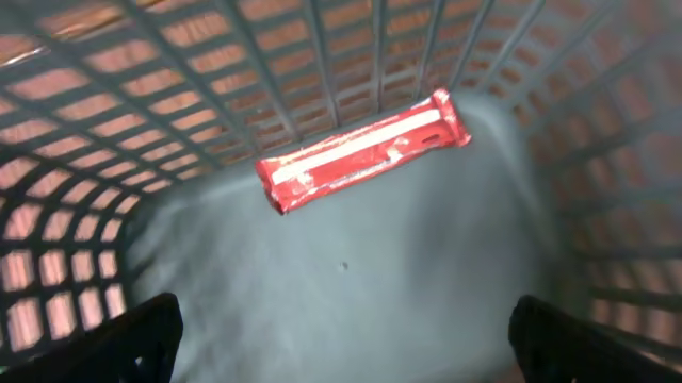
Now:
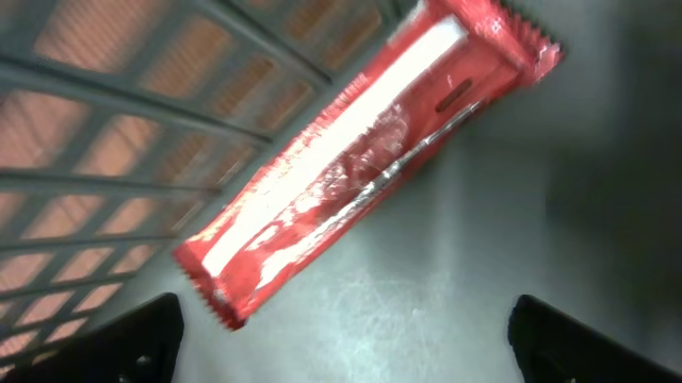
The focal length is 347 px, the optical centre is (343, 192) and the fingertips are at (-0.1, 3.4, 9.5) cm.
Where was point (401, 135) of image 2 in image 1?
[405, 145]
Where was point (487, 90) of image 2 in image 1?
[442, 141]
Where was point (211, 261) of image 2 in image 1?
[277, 175]
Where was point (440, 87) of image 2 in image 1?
[426, 133]
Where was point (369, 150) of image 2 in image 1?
[390, 146]
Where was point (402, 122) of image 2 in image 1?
[407, 140]
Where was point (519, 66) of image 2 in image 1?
[455, 138]
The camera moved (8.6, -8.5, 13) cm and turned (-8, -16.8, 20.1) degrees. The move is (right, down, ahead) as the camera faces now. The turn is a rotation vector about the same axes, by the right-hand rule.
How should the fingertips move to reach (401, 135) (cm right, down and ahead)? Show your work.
In image 1: (405, 145)
Lens distortion: small
Without the rotation = (405, 145) rotated by (8, 16.8, -20.1) degrees = (489, 47)
Disparity in x = 489 - 401 = 88 px
Pixels from centre = 489 - 343 = 146 px
Depth = (focal length * move right - pixels from centre * move ahead) / disparity = (347 * 8.6 - 146 * 13) / 88 = (2984.2 - 1898) / 88 = 1086.2 / 88 = 12.3 cm
Right of the camera = (x - centre x) * depth / focal length = (401 - 343) * 12.3 / 347 = 2.1 cm
Down from the camera = (y - centre y) * depth / focal length = (135 - 192) * 12.3 / 347 = -2.0 cm
From the fingertips = (right, down, depth) - fingertips = (2.1, -2.0, 12.3) - (-0.1, 3.4, 9.5) = (2.2, -5.4, 2.8) cm
Between the fingers? no
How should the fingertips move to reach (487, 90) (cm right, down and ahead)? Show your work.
In image 1: (442, 141)
Lens distortion: small
Without the rotation = (442, 141) rotated by (8, 16.8, -20.1) degrees = (532, 23)
Disparity in y = 23 - 90 = -67 px
Pixels from centre = 23 - 192 = -169 px
Depth = (focal length * move down - pixels from centre * move ahead) / disparity = (347 * (-8.5) - (-169) * 13) / (-67) = (-2949.5 - (-2197)) / (-67) = -752.5 / (-67) = 11.2 cm
Right of the camera = (x - centre x) * depth / focal length = (487 - 343) * 11.2 / 347 = 4.6 cm
Down from the camera = (y - centre y) * depth / focal length = (90 - 192) * 11.2 / 347 = -3.3 cm
From the fingertips = (right, down, depth) - fingertips = (4.6, -3.3, 11.2) - (-0.1, 3.4, 9.5) = (4.7, -6.7, 1.7) cm
Between the fingers? no
